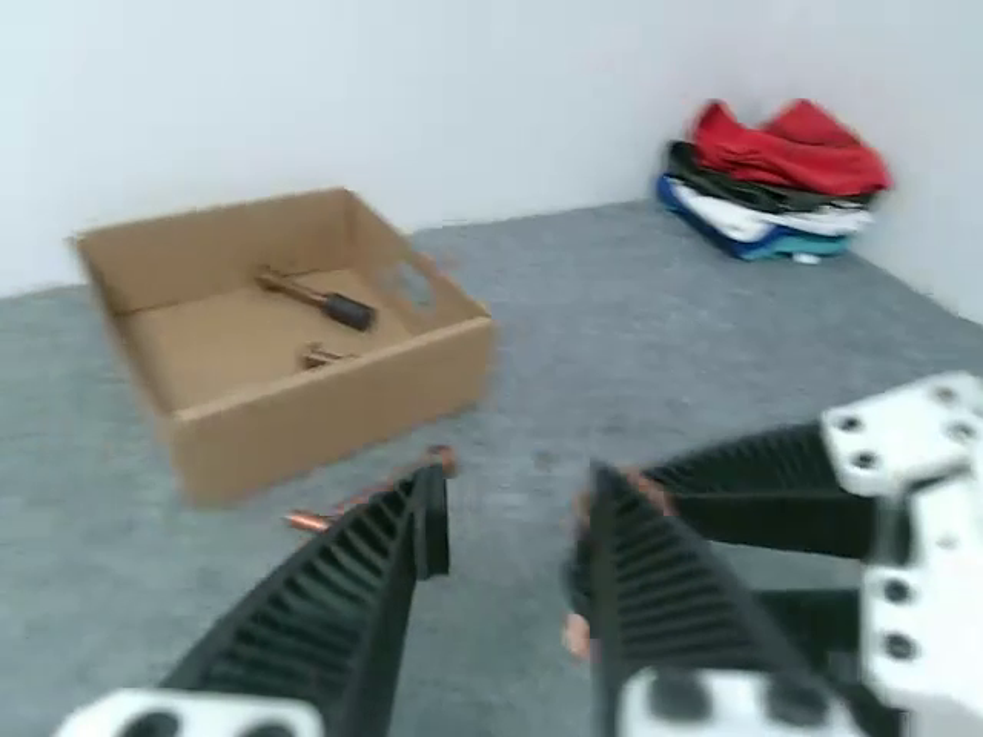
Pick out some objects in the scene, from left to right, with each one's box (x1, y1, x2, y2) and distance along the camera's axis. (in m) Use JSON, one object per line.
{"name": "cardboard box", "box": [75, 190, 495, 505], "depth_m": 0.429}
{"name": "hammer with black handle", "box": [255, 267, 376, 332], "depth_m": 0.483}
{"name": "blue cloth", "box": [654, 175, 849, 261], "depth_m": 0.667}
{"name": "black cloth", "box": [665, 141, 875, 213], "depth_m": 0.702}
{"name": "white cloth", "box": [671, 180, 874, 243], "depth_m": 0.645}
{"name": "red cloth", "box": [693, 100, 891, 195], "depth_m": 0.682}

